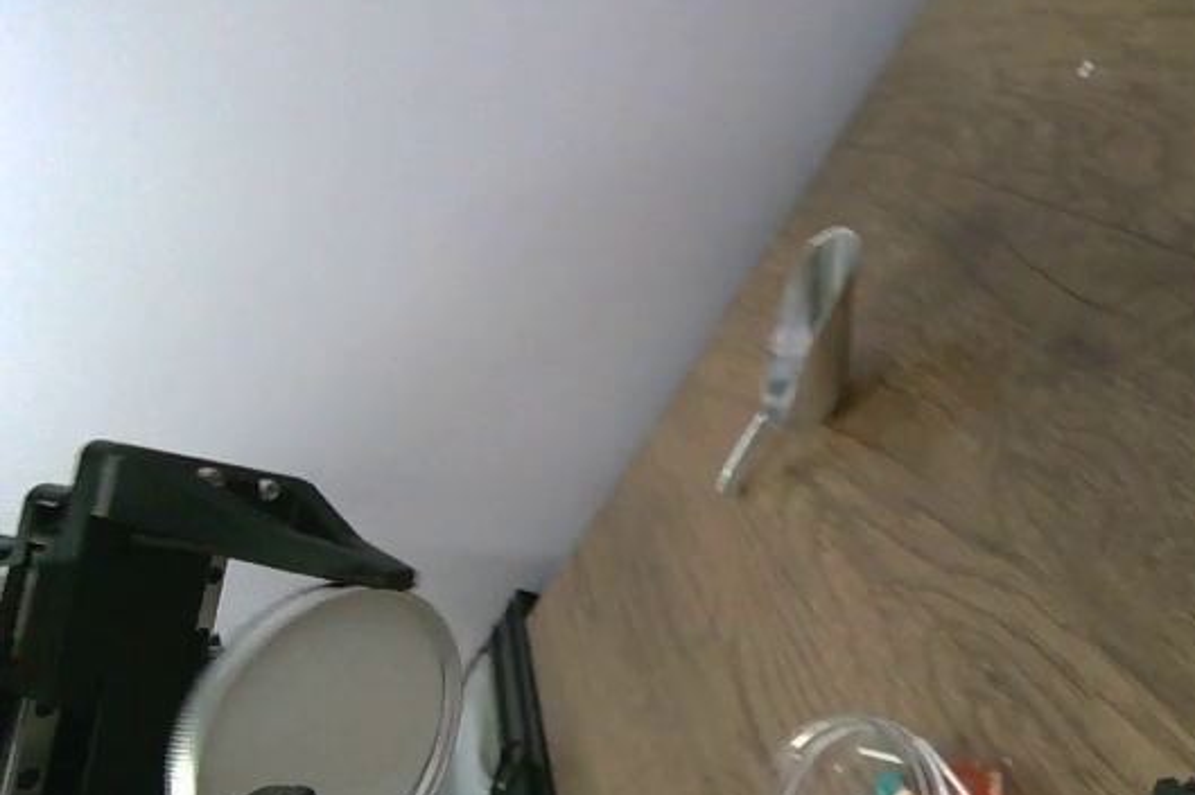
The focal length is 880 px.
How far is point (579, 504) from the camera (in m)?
0.802
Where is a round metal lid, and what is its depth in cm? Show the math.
Location: (333, 699)
Edges: (201, 673), (444, 772)
Apparent span = sqrt((444 - 201)^2 + (772 - 673)^2) = 262 px
Physical span ≈ 6.4 cm
Distance from the camera = focal length * physical span / apparent span = 880 * 6.4 / 262 = 21.5 cm
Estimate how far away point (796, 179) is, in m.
0.701
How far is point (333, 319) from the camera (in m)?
0.664
